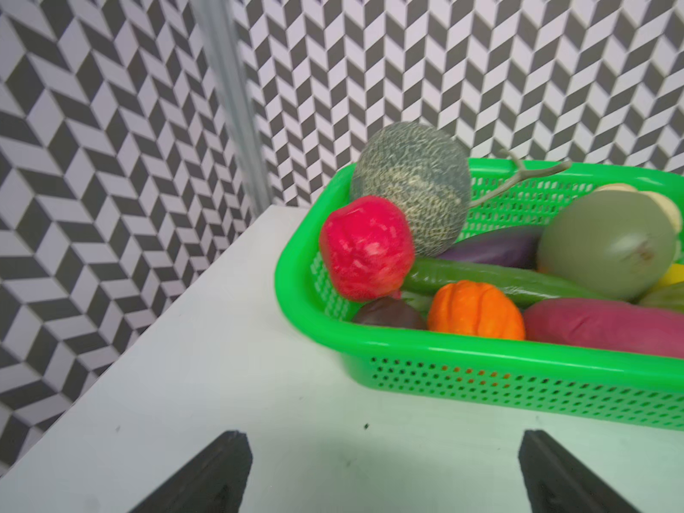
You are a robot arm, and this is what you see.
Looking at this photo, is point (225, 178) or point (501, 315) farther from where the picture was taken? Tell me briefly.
Point (225, 178) is farther.
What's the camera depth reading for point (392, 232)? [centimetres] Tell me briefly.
Looks like 18.3 cm.
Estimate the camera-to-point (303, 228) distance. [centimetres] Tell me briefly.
Point (303, 228) sits about 22.9 cm away.
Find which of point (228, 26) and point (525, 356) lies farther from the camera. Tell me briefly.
I think point (228, 26).
